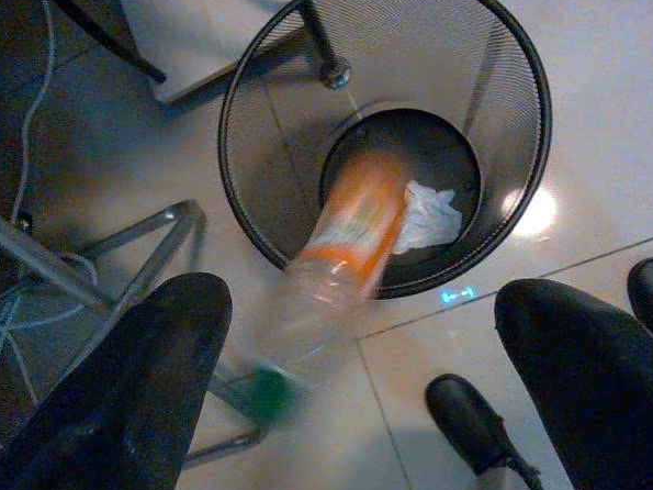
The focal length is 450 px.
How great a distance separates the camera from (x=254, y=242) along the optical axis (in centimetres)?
35.3

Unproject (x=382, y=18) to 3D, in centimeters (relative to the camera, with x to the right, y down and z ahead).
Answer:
(5.0, -20.4, 40.4)

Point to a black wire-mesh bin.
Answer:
(505, 96)

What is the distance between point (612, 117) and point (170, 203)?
24.11 inches

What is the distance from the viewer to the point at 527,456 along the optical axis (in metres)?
0.561

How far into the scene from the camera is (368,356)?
24.21 inches

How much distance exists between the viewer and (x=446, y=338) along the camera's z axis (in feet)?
1.928

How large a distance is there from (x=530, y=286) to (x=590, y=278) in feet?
1.799

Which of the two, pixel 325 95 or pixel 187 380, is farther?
pixel 325 95

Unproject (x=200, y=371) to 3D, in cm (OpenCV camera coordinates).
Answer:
(-2.3, 2.4, 8.3)

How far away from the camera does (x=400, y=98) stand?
1.849 ft

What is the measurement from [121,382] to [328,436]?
0.618 meters

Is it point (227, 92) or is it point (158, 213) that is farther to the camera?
point (158, 213)

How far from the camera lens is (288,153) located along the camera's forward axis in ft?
1.909

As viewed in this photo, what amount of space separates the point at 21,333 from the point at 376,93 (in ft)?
2.192

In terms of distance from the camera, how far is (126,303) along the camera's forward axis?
434mm

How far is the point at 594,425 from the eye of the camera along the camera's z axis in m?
0.068

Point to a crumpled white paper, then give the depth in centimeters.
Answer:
[429, 218], 57.4 centimeters

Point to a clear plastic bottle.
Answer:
[337, 256]

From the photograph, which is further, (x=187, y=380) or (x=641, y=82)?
(x=641, y=82)
